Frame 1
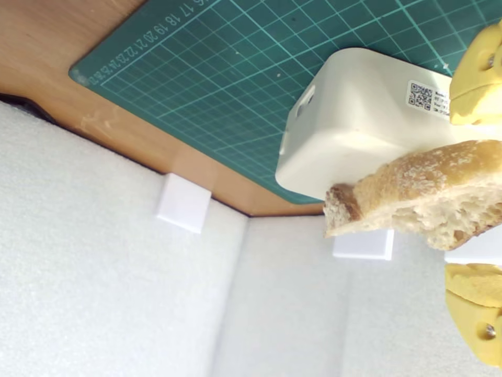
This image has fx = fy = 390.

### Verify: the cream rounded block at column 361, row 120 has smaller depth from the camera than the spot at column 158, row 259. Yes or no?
yes

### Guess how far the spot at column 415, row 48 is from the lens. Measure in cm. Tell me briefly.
About 21.4 cm from the camera.

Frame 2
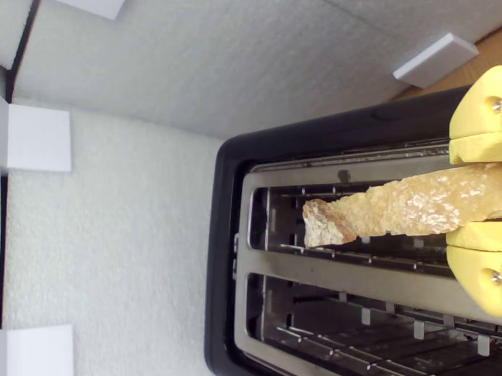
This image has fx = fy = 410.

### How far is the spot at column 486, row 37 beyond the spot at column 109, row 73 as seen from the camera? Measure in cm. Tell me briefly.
Around 6.8 cm deeper.

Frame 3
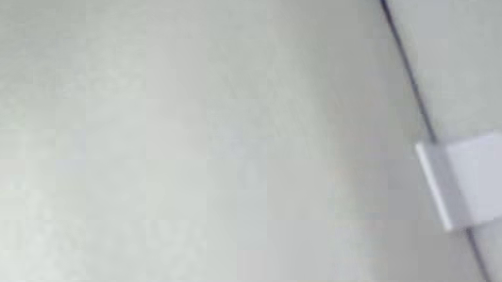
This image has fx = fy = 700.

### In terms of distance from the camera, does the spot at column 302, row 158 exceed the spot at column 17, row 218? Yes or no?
yes

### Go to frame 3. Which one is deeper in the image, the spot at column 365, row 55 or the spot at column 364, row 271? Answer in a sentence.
The spot at column 365, row 55 is more distant.

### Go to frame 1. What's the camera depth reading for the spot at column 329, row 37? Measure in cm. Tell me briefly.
Somewhere near 22.1 cm.

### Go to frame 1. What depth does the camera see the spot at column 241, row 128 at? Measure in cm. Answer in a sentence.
It's about 34.9 cm away.

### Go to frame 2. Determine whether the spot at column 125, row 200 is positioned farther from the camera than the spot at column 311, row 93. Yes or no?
no

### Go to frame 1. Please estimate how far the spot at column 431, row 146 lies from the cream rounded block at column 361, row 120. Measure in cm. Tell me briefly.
4.0 cm

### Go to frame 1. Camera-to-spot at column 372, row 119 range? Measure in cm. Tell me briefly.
Somewhere near 20.9 cm.

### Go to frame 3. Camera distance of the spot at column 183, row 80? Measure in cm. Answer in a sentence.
It's 43.1 cm away.

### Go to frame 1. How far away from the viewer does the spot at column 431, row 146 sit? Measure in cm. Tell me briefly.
Approximately 21.1 cm.

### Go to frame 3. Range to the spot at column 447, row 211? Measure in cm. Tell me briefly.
Approximately 51.8 cm.

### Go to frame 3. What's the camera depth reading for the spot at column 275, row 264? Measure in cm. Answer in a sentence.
The camera is 41.4 cm from the spot at column 275, row 264.

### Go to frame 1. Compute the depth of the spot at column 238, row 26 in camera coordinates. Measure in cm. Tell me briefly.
23.1 cm from the camera.

